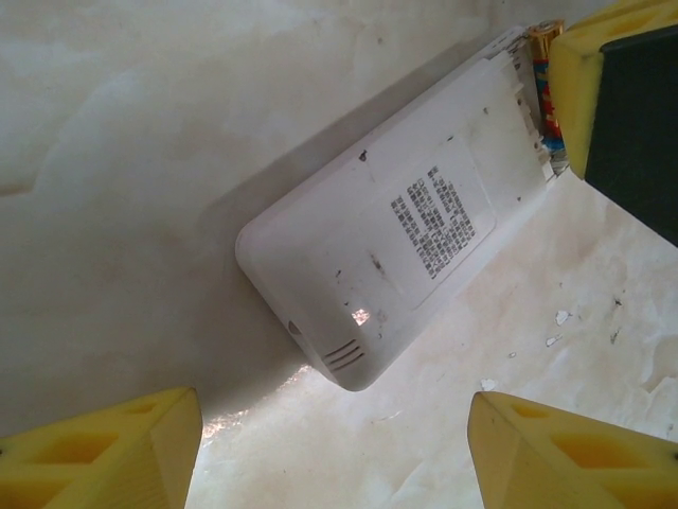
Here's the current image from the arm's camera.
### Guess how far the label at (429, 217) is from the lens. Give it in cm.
around 11.3 cm

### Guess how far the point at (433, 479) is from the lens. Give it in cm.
around 14.8 cm

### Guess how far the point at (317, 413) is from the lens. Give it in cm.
around 12.3 cm

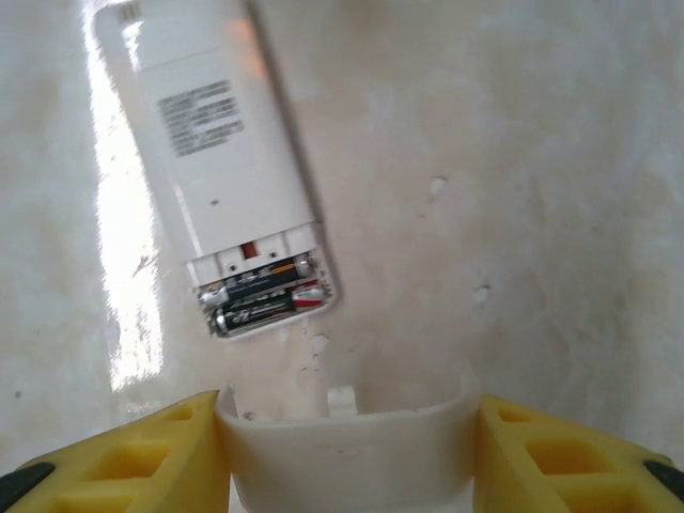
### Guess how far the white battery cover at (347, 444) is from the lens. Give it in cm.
around 8.1 cm

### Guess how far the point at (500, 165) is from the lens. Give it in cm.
around 18.0 cm

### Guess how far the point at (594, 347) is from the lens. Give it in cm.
around 19.2 cm

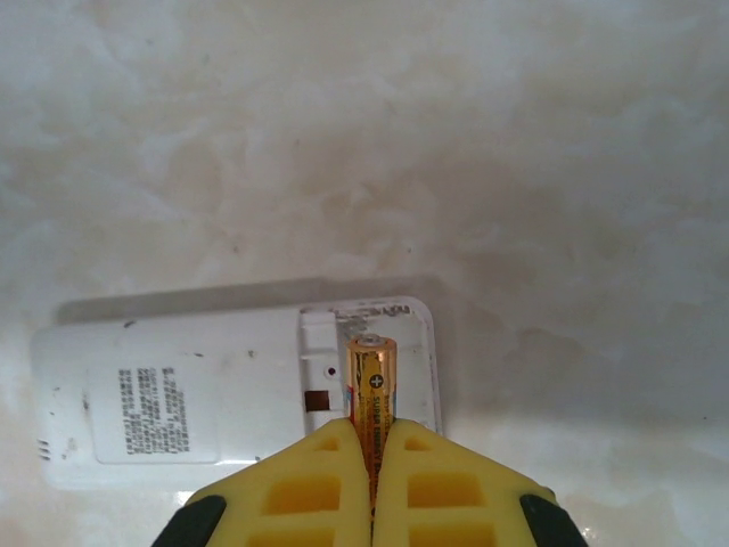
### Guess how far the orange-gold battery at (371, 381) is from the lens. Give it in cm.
around 8.7 cm

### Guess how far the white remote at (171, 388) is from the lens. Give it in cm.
around 13.0 cm

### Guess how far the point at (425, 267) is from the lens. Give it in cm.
around 13.6 cm

